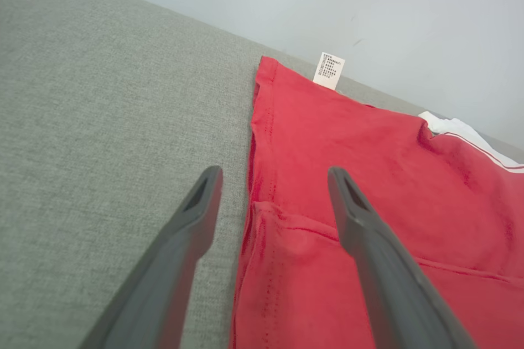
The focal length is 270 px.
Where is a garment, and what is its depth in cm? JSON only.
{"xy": [480, 226], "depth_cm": 24.0}
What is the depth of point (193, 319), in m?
0.12
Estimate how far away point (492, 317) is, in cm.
17.4
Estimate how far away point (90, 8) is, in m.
0.23
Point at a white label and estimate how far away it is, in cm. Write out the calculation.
Location: (330, 66)
Edge pixels: (323, 85), (334, 56)
Span in the image = √((334 - 323)² + (85 - 56)²) = 31 px
True span ≈ 3.0 cm
Distance from the camera = focal length × true span / span in the image = 270 × 3.0 / 31 = 26.1 cm
